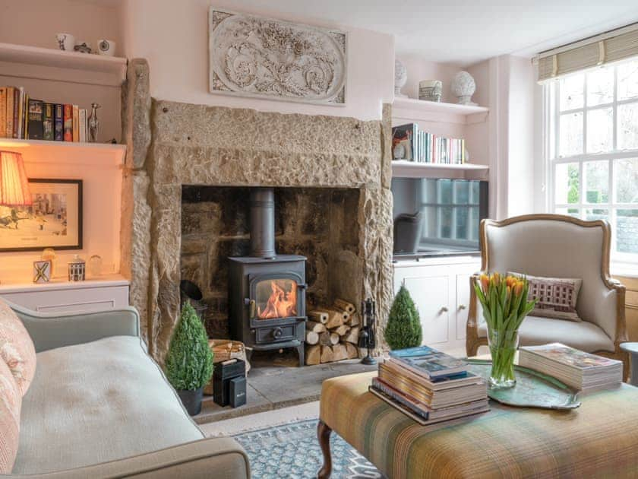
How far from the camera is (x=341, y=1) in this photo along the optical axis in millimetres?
3223

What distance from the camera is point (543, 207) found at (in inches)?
173

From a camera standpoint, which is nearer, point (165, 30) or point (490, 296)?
point (490, 296)

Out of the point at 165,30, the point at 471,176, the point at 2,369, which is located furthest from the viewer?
the point at 471,176

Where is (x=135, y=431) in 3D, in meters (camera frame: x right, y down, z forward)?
(-0.46, 0.48, 1.30)

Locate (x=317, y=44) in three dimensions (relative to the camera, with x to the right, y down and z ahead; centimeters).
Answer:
(-1, -131, 348)

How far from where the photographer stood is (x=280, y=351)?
3.80 meters

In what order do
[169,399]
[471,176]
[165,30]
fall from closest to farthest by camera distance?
[169,399] → [165,30] → [471,176]

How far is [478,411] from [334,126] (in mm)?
2383

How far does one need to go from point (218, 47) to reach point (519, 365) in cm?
246

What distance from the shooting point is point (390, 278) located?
12.5 ft

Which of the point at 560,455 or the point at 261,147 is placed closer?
the point at 560,455

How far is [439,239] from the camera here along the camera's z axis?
161 inches

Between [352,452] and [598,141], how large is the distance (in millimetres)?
3108

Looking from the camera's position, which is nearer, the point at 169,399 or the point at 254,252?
the point at 169,399

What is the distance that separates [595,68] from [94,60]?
3.43 metres

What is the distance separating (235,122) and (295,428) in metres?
1.85

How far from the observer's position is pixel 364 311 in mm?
3725

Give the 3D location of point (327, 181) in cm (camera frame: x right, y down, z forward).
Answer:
(6, -40, 356)

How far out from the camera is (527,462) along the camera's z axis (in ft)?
4.58

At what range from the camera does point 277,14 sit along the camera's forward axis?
3.36 metres

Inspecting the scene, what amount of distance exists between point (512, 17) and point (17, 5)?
10.3 ft

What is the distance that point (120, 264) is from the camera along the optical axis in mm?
3271
